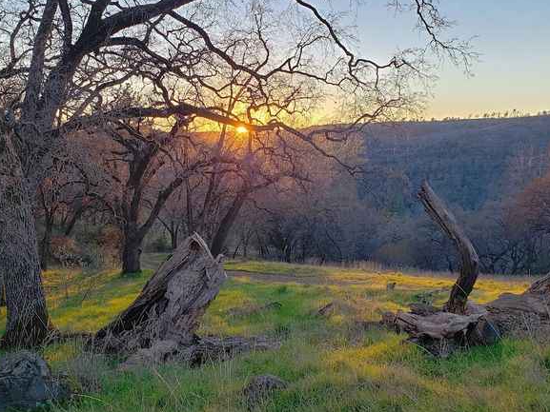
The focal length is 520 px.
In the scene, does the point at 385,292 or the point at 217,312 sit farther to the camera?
the point at 385,292

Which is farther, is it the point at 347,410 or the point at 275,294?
the point at 275,294

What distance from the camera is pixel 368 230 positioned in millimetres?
52765

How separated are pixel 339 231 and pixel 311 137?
123ft

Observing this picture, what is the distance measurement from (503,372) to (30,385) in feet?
13.1

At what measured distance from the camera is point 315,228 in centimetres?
4684

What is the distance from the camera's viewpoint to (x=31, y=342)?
7557mm

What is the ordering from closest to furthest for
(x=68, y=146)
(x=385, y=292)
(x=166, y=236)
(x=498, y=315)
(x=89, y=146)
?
(x=498, y=315), (x=68, y=146), (x=89, y=146), (x=385, y=292), (x=166, y=236)

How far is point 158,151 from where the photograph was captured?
19.8 metres

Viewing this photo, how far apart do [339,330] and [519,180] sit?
64317 millimetres

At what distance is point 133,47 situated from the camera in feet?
36.6

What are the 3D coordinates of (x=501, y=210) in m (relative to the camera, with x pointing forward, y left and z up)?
(52.80, -21.92, -0.47)

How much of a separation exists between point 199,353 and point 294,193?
64.6 feet

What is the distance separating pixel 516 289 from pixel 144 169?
541 inches

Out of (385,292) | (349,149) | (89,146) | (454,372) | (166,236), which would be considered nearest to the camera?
(454,372)

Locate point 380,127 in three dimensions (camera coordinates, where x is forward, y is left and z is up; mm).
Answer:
(14848, -2915, 2168)

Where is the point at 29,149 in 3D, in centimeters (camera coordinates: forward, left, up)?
(852, 412, 95)

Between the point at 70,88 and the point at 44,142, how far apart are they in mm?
1358

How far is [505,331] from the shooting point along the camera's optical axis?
21.8 feet

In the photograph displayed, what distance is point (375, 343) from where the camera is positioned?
20.8 ft

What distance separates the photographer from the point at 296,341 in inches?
265

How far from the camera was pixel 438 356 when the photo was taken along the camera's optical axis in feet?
18.1

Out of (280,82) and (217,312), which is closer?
(217,312)
